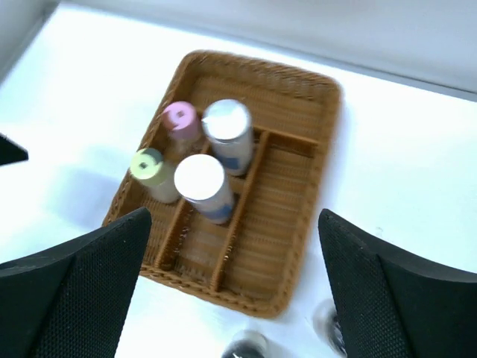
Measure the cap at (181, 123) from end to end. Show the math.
Actual span ~ 5.5 cm
Endpoints: (181, 101), (181, 139)
Span in pixels = 139 - 101 = 38 px
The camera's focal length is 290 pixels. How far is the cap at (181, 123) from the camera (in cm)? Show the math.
Depth = focal length * actual span / span in pixels = 290 * 5.5 / 38 = 42.0 cm
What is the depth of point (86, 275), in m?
0.092
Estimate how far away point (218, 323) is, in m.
0.433
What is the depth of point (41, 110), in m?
0.589
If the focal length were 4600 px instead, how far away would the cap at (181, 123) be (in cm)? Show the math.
Depth = focal length * actual span / span in pixels = 4600 * 5.5 / 38 = 665.8 cm
